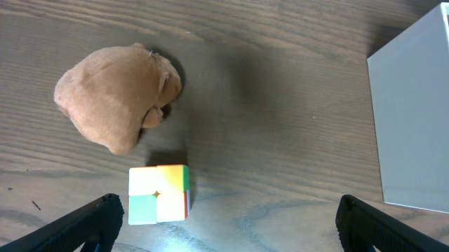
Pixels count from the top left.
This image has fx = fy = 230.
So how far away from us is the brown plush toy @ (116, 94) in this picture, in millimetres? That's 190 millimetres.
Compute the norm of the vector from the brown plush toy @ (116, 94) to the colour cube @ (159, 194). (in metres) They're about 0.09 metres apart.
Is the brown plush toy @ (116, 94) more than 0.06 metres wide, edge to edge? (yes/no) Yes
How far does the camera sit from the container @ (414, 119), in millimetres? Approximately 221 millimetres.
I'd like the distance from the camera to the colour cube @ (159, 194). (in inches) About 8 inches from the camera.
